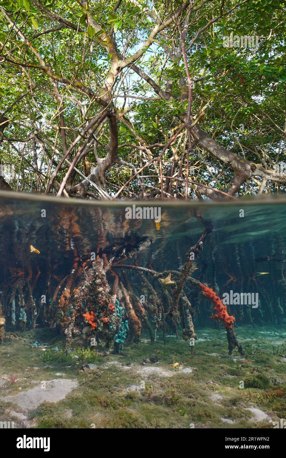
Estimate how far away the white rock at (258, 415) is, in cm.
403.1
